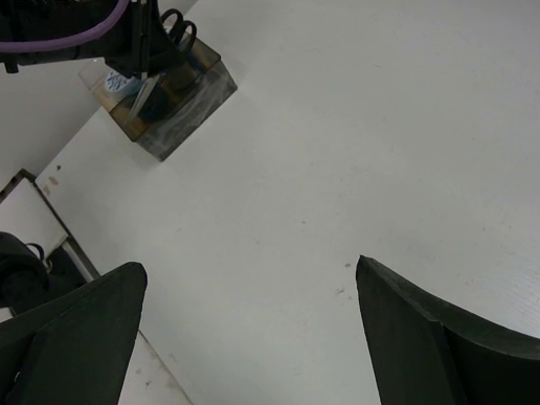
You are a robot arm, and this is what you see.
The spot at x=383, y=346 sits 4.5 inches from the camera.
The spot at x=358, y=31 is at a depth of 21.4 inches.
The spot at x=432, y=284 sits 14.5 inches from the camera.
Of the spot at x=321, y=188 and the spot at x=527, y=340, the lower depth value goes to the spot at x=527, y=340.
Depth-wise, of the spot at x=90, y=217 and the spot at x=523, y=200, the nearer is the spot at x=523, y=200.
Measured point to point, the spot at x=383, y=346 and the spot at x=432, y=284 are 11.0 inches apart.
